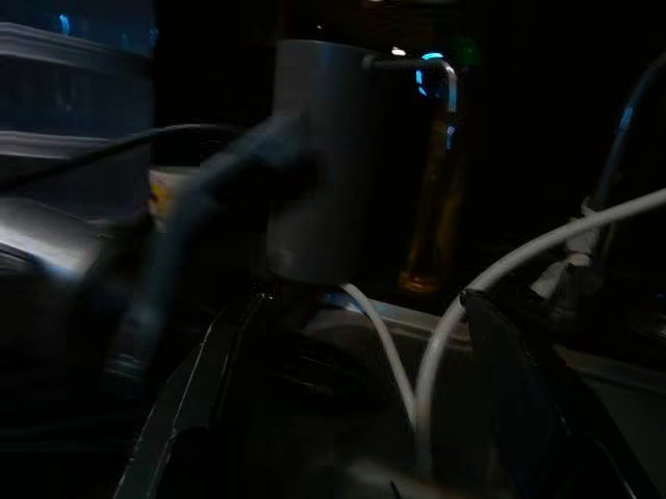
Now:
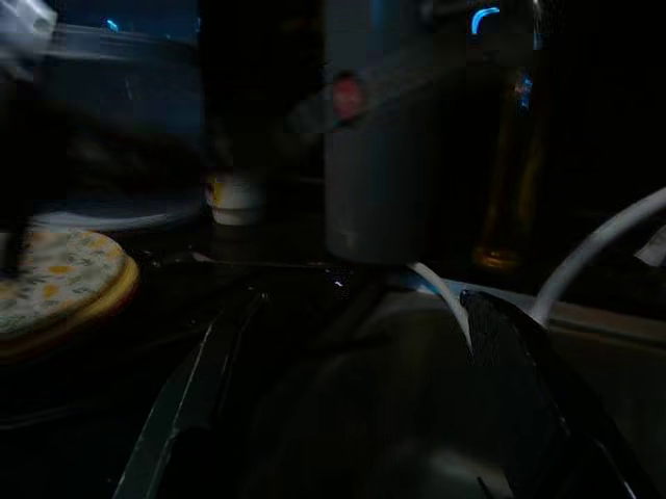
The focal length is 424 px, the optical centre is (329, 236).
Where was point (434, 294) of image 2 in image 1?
[361, 312]
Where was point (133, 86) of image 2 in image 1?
[82, 91]
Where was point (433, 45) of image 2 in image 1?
[373, 91]
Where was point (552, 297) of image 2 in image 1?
[457, 320]
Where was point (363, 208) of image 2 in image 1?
[302, 229]
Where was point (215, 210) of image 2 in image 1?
[158, 219]
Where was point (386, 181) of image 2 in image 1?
[324, 207]
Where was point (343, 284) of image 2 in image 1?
[276, 299]
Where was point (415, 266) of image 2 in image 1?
[346, 286]
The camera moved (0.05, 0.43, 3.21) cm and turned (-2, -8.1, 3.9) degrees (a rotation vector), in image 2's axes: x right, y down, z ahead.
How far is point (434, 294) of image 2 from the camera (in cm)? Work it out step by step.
Match in image 1: (361, 312)
Lens distortion: small
With the camera's turn undone = (361, 312) rotated by (2, 8.1, -3.9) degrees = (427, 294)
Shift in x = 427 - 434 = -7 px, too small to triangulate
Depth by eye ≈ 42.7 cm
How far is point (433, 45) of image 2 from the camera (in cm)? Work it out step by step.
Match in image 1: (373, 91)
Lens distortion: small
With the camera's turn undone = (373, 91) rotated by (2, 8.1, -3.9) degrees = (425, 66)
Shift in y = 66 - 45 = 21 px
Pixels from centre = 66 - 236 = -170 px
Depth = (focal length × move down - pixels from centre × move ahead) / shift = (424 × 0.43 - (-170) × 3.21) / 21 = (182.32 - (-545.7)) / 21 = 728.02 / 21 = 34.7 cm
